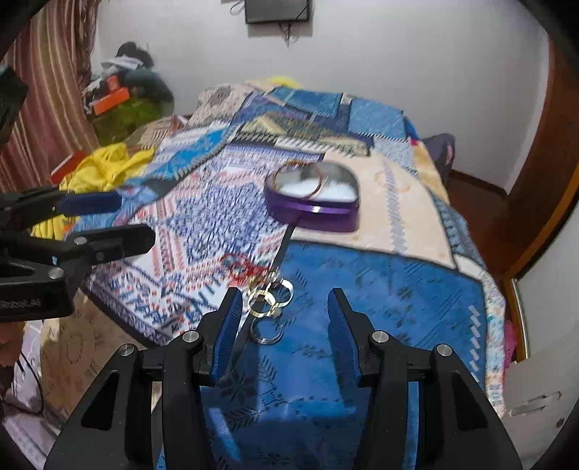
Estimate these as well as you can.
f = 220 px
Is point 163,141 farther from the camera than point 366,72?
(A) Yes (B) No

B

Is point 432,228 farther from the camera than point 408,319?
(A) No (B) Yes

B

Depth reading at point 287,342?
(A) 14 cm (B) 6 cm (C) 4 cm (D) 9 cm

A

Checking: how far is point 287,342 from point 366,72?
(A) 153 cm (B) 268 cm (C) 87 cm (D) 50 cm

A

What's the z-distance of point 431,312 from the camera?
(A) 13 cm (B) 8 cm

A

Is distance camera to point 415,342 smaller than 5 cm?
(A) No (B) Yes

A

